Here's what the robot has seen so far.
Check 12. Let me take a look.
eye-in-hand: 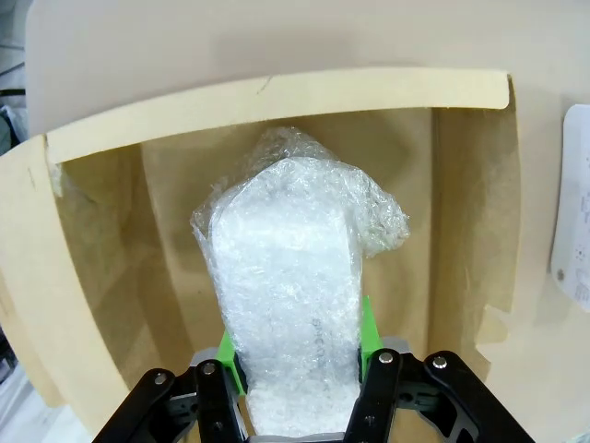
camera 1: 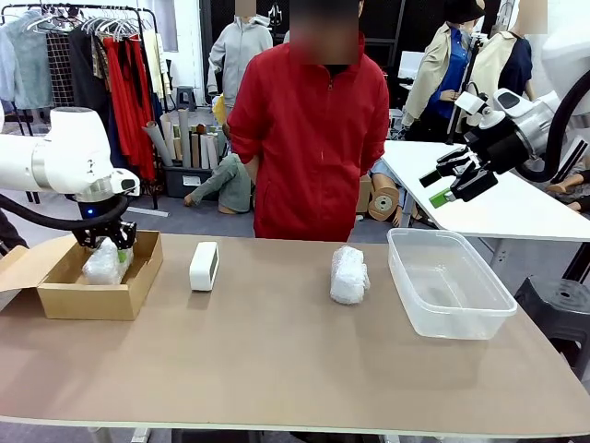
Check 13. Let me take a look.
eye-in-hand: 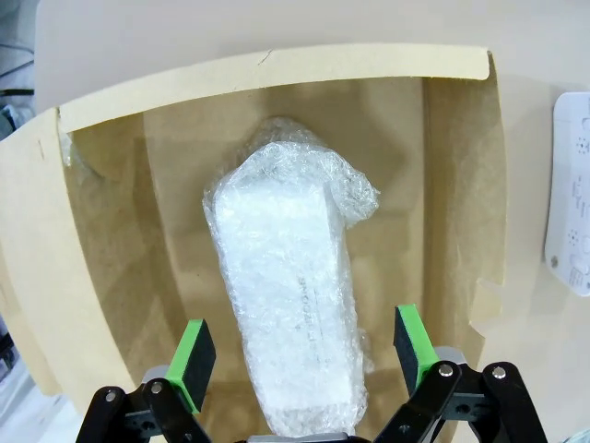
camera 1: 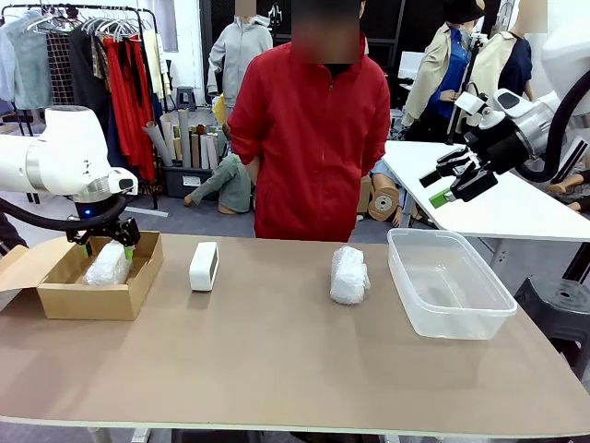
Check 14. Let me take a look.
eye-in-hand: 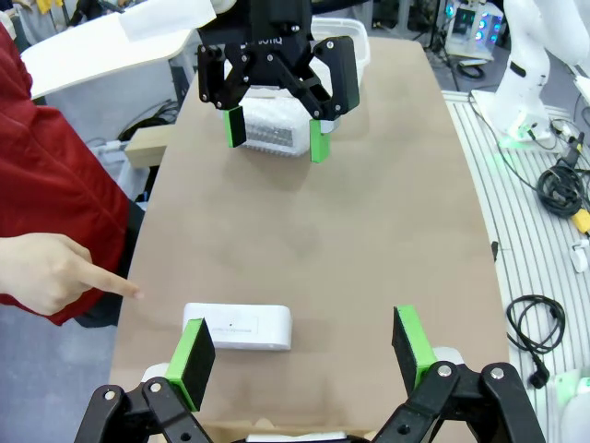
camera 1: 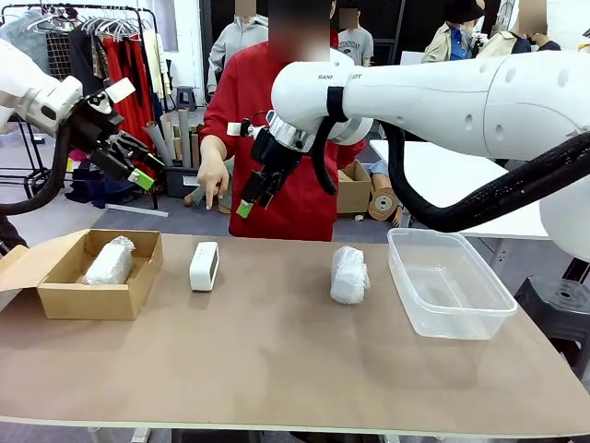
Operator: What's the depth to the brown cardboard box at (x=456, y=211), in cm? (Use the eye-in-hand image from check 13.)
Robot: Along the camera's viewing axis, the brown cardboard box at (x=456, y=211) is 16.6 cm out.
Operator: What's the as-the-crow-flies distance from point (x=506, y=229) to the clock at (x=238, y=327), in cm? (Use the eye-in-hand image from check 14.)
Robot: The 3D distance between point (x=506, y=229) and the clock at (x=238, y=327) comes to 61.6 cm.
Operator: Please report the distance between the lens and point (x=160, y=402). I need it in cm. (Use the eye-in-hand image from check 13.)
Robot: The distance between the camera and point (x=160, y=402) comes out to 8.6 cm.
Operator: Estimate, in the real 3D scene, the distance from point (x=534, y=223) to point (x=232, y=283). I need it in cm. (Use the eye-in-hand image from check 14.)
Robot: The segment joining point (x=534, y=223) and point (x=232, y=283) has a length of 68.6 cm.
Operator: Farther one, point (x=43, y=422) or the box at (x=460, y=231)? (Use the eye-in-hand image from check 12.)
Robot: Given point (x=43, y=422) and the box at (x=460, y=231), the farther one from the lens is point (x=43, y=422).
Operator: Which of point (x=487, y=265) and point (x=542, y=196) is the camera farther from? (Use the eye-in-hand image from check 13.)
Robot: Seen from the camera, of point (x=487, y=265) and point (x=542, y=196) the further one is point (x=542, y=196).
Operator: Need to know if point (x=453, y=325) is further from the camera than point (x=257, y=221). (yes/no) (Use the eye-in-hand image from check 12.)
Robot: yes
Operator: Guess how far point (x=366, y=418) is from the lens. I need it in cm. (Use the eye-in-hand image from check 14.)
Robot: The camera sees point (x=366, y=418) at a depth of 38.4 cm.
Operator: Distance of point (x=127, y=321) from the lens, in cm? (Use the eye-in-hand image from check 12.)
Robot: The distance between the camera and point (x=127, y=321) comes out to 16.3 cm.
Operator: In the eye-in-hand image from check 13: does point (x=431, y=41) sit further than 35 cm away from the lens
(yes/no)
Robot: no
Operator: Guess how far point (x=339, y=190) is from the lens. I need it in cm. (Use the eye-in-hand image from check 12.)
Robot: The distance between the lens and point (x=339, y=190) is 11.7 cm.
